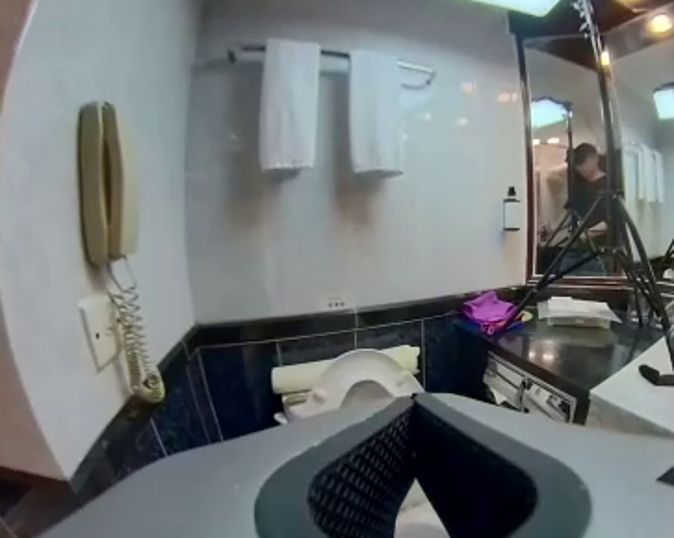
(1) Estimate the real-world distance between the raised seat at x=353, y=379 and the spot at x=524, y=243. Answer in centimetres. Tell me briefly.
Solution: Somewhere around 81.5 cm.
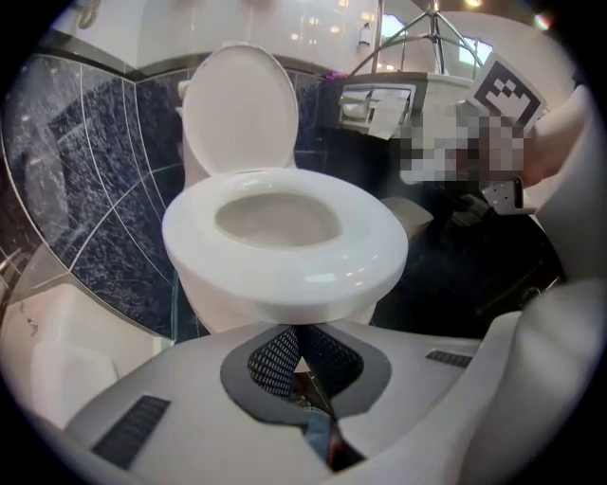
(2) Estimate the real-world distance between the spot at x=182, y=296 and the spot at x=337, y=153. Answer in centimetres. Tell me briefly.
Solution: Somewhere around 113.4 cm.
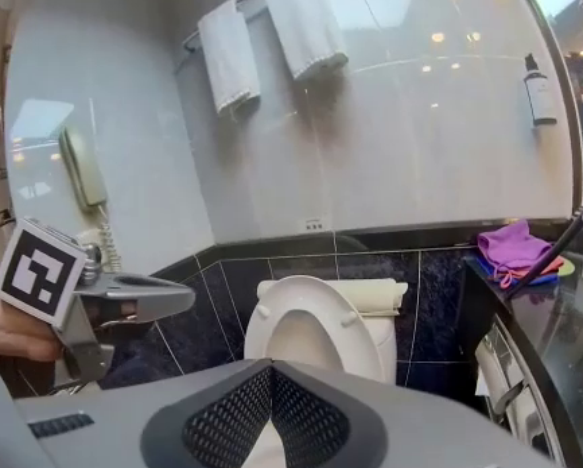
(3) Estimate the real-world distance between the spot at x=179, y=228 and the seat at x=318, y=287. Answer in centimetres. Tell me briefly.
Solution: Somewhere around 48.8 cm.
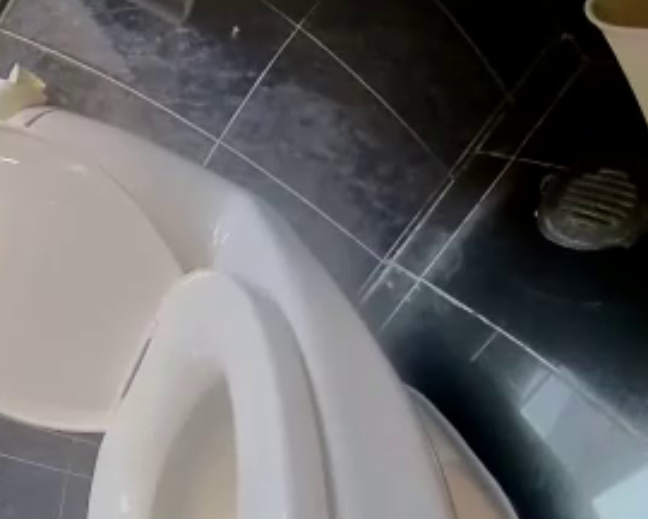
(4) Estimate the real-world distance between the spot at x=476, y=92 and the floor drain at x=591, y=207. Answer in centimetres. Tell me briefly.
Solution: Somewhere around 34.6 cm.
